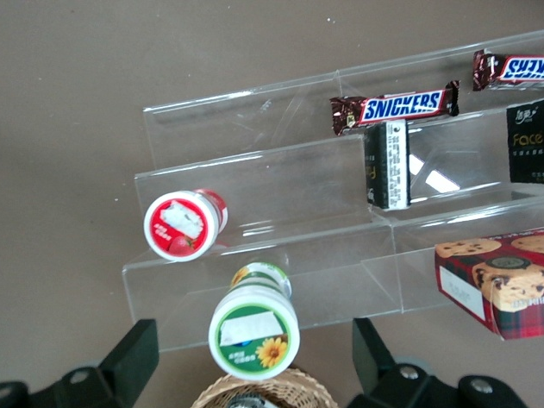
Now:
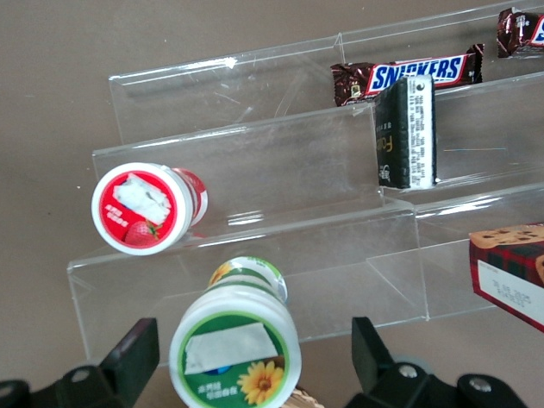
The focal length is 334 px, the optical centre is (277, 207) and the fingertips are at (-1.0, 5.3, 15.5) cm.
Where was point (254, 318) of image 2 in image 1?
[267, 308]
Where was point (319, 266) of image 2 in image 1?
[316, 269]
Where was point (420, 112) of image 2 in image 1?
[396, 149]
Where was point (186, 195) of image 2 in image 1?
[214, 216]
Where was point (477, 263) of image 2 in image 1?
[439, 268]
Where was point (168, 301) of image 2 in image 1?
[199, 295]
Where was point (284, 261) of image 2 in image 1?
[289, 265]
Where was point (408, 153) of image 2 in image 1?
[387, 181]
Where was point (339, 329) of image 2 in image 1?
[332, 319]
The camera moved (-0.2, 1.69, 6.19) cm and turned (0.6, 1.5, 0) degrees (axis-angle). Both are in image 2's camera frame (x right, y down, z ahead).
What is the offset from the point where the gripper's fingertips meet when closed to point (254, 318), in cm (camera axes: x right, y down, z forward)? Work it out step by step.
Same point in image 1: (267, 308)
Lens distortion: small
With the camera's turn undone = (267, 308) rotated by (-0.6, -1.5, 0) degrees = (258, 312)
Disparity in y = 312 − 318 = -6 px, too small to triangulate
Depth ≈ 13.4 cm
Right of the camera = (x − centre x) × depth / focal length = (254 − 277) × 13.4 / 334 = -0.9 cm
Down from the camera = (y − centre y) × depth / focal length = (318 − 207) × 13.4 / 334 = 4.5 cm
Offset = (right, down, depth) − fingertips = (-0.9, 4.5, 13.4) − (-1.0, 5.3, 15.5) = (0.1, -0.8, -2.1) cm
Between the fingers? maybe
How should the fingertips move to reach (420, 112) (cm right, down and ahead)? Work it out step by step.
Same point in image 1: (396, 149)
Lens distortion: small
With the camera's turn undone = (396, 149) rotated by (-0.6, -1.5, 0) degrees = (386, 153)
Disparity in y = 153 − 112 = 41 px
Pixels from centre = 153 − 207 = -54 px
Depth = (focal length × move down − pixels from centre × move ahead) / disparity = (334 × 1.69 − (-54) × 6.19) / 41 = (564.46 − (-334.26)) / 41 = 898.72 / 41 = 21.9 cm
Right of the camera = (x − centre x) × depth / focal length = (420 − 277) × 21.9 / 334 = 9.4 cm
Down from the camera = (y − centre y) × depth / focal length = (112 − 207) × 21.9 / 334 = -6.2 cm
Offset = (right, down, depth) − fingertips = (9.4, -6.2, 21.9) − (-1.0, 5.3, 15.5) = (10.4, -11.5, 6.4) cm
Between the fingers? no
